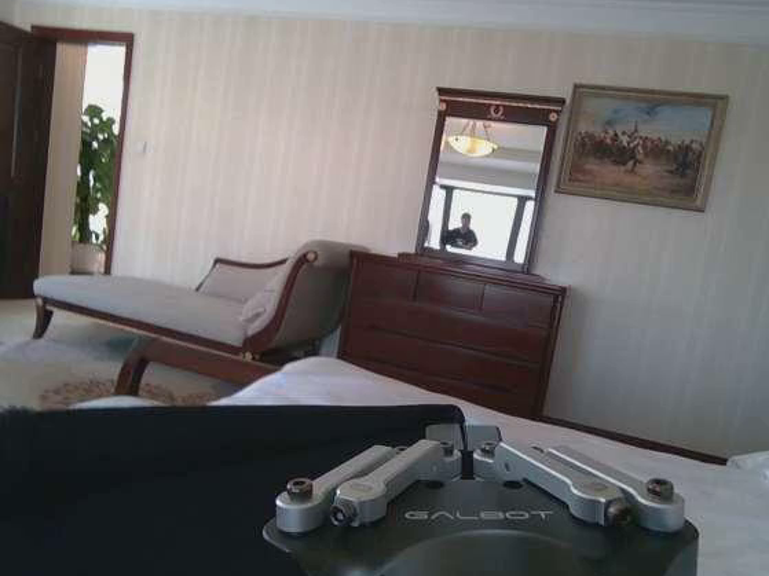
**hey which is further back, the potted plant or the gilt-framed painting**
the potted plant

**What's the gilt-framed painting's width, in meters?**
0.80 m

